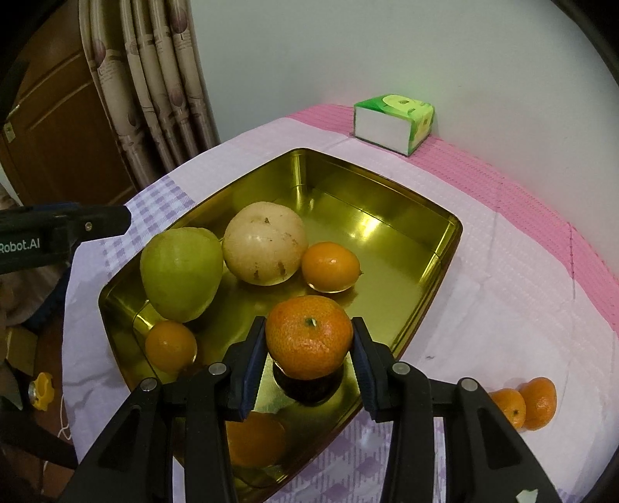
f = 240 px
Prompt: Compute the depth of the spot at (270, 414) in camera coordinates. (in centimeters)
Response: About 13 centimeters.

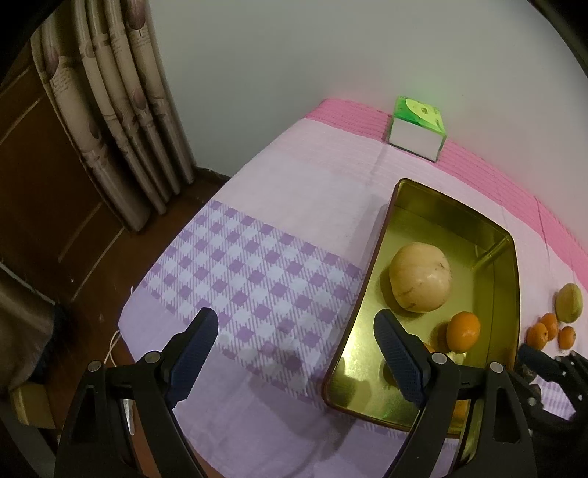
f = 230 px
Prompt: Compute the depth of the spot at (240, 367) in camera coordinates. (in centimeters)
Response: About 17 centimeters.

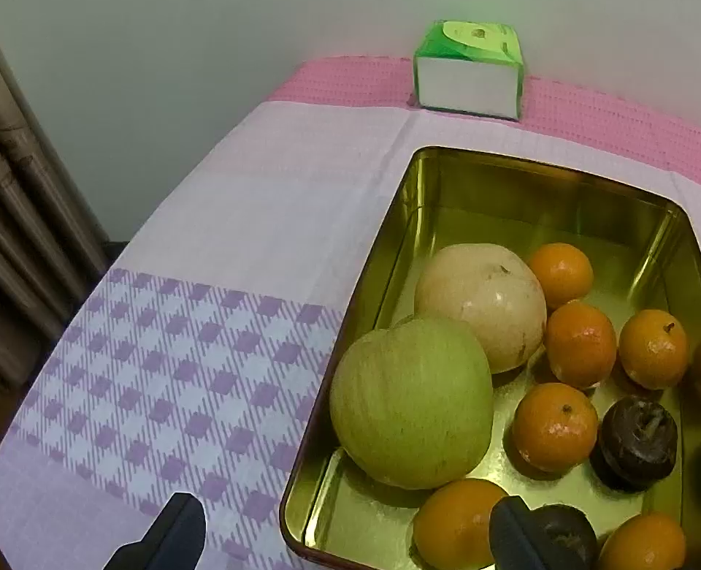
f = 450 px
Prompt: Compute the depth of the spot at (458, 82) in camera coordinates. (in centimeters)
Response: About 38 centimeters.

